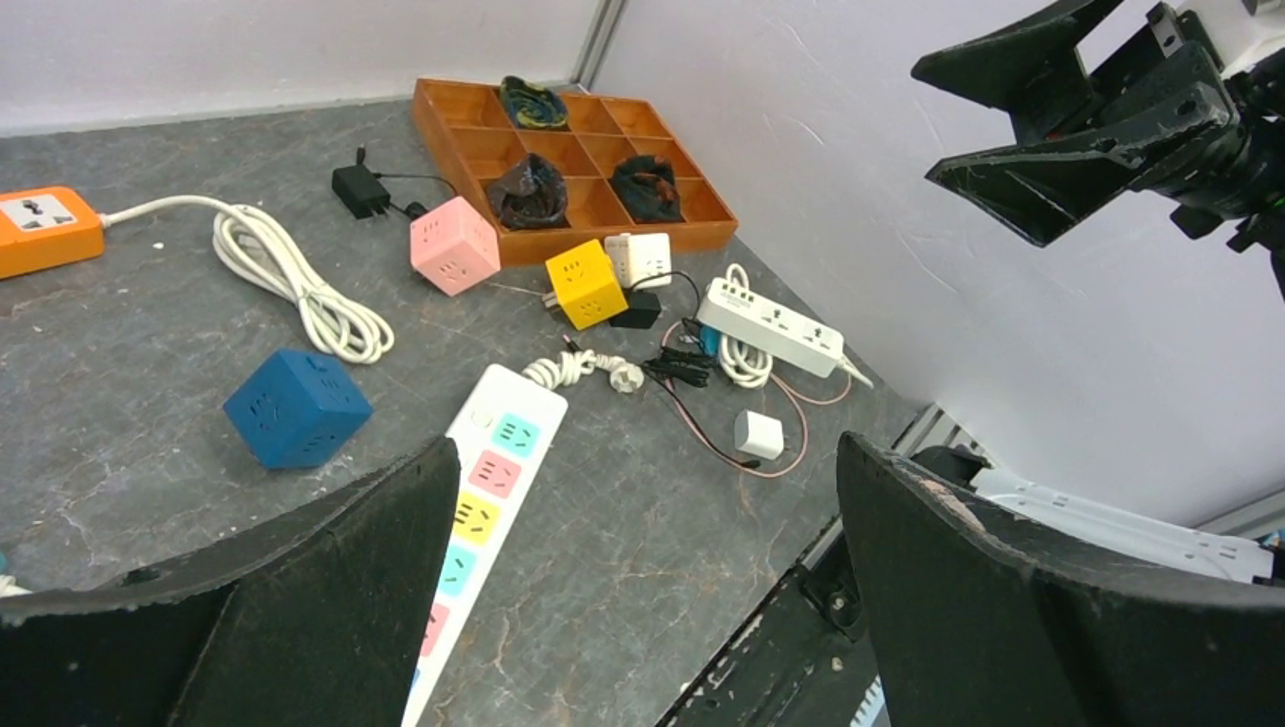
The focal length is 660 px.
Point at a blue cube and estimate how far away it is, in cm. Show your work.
Pixel: (296, 409)
Edge pixels: (254, 453), (341, 365)
Size in the image = sqrt((341 - 254)**2 + (453 - 365)**2) = 124 px
Actual size ~ 8.4 cm
Distance from the camera = focal length * actual size / size in the image = 660 * 8.4 / 124 = 44.7 cm
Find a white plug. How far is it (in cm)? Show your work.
Pixel: (635, 250)
Edge pixels: (637, 235), (637, 288)
Size in the image = 288 - 235 = 53 px
Actual size ~ 5.7 cm
Distance from the camera = focal length * actual size / size in the image = 660 * 5.7 / 53 = 71.0 cm
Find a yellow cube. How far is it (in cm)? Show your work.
Pixel: (582, 276)
Edge pixels: (570, 251), (601, 320)
Size in the image = sqrt((601 - 570)**2 + (320 - 251)**2) = 76 px
Actual size ~ 7.6 cm
Distance from the camera = focal length * actual size / size in the image = 660 * 7.6 / 76 = 66.0 cm
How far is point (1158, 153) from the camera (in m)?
0.318
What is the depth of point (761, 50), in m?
0.861
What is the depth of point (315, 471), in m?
0.486
